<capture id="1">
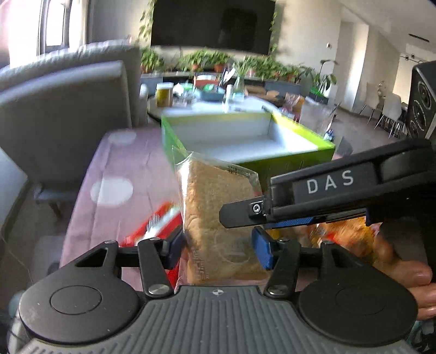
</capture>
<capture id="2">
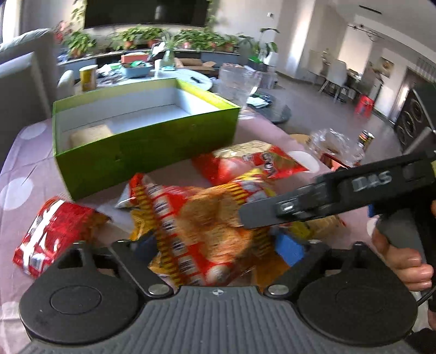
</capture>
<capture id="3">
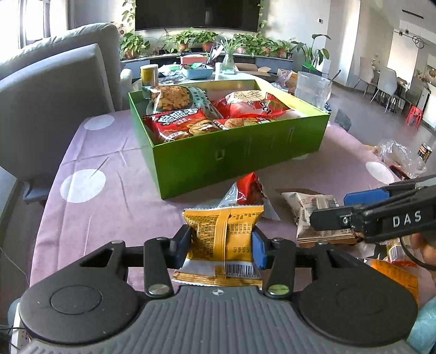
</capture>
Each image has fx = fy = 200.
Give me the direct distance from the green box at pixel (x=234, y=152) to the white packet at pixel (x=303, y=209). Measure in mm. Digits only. 103
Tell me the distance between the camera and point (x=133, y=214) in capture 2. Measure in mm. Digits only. 201
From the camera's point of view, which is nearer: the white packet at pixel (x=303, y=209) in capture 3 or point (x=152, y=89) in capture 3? white packet at pixel (x=303, y=209) in capture 3
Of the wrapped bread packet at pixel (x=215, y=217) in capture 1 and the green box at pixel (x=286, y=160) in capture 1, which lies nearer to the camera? wrapped bread packet
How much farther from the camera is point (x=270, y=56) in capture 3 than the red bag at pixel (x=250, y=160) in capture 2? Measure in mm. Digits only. 2110
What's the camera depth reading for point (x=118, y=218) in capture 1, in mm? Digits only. 248
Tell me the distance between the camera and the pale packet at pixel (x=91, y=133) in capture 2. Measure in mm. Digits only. 273
